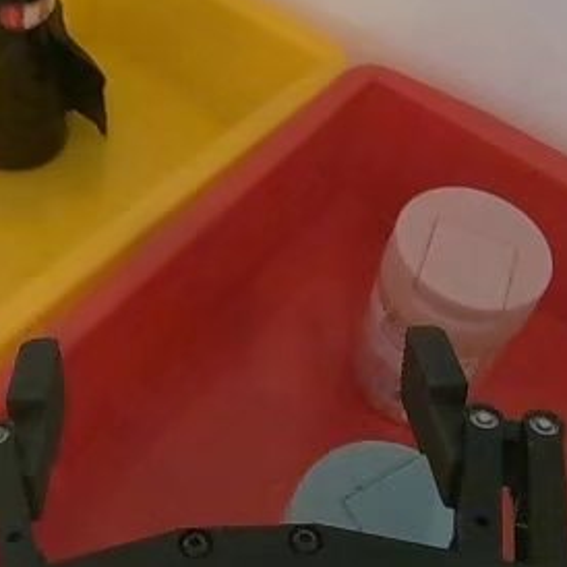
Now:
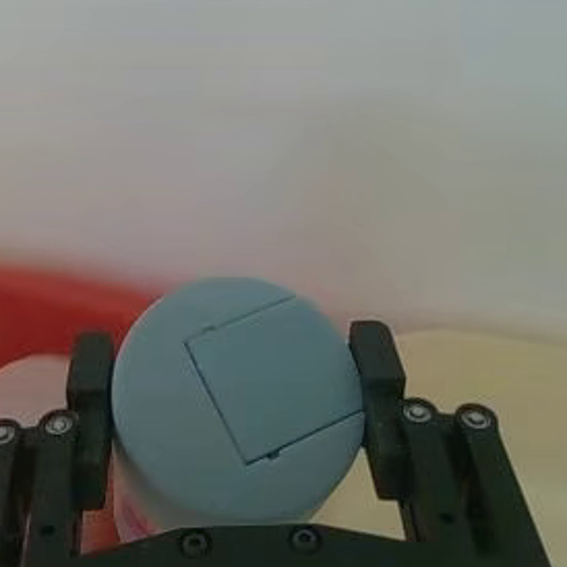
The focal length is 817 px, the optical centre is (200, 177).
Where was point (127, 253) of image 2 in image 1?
[555, 109]
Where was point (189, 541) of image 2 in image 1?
on the gripper
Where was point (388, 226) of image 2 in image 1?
out of view
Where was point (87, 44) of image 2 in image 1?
out of view
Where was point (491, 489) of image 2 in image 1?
on the gripper
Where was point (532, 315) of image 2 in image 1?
out of view
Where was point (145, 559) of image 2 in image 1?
on the gripper
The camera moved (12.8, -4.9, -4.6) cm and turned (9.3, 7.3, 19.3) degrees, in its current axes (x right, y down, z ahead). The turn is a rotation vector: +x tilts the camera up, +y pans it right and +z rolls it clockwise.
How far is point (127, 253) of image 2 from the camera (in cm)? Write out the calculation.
Same point in image 1: (555, 109)
Lens distortion: small
Without the rotation = (555, 109) rotated by (-9.3, -7.3, -19.3) degrees = (418, 149)
Parallax in x = 418 − 127 = 291 px
Pixels from centre = 418 − 200 = 218 px
Depth = (focal length × move right − pixels from centre × move ahead) / parallax = (817 × 12.8 − 218 × (-4.6)) / 291 = (10457.6 − (-1002.8)) / 291 = 11460.4 / 291 = 39.4 cm
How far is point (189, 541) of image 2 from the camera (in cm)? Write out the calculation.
Same point in image 1: it moves with the camera, so can't triangulate
Depth ≈ 11.5 cm
